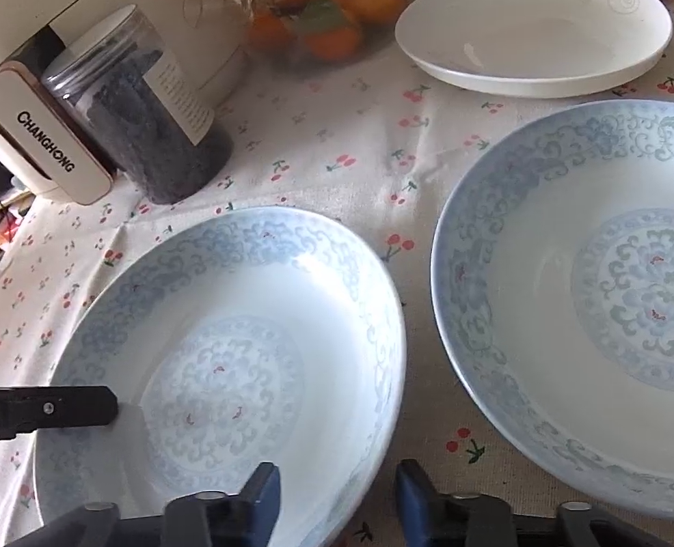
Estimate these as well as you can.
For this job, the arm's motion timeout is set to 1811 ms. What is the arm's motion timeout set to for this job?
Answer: The arm's motion timeout is set to 1811 ms.
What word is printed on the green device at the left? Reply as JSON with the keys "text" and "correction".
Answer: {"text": "CHANGHONG", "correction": "The device is not green; its front is white or cream."}
how far apart pixel 506,85 and the white plate at pixel 532,26
Answer: 0.118 metres
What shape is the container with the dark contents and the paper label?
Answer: It is a cylinder.
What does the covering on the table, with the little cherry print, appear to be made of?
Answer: Woven fabric
Between pixel 346,341 and the white plate at pixel 532,26, how much farther out is the latter?
Answer: 0.115 metres
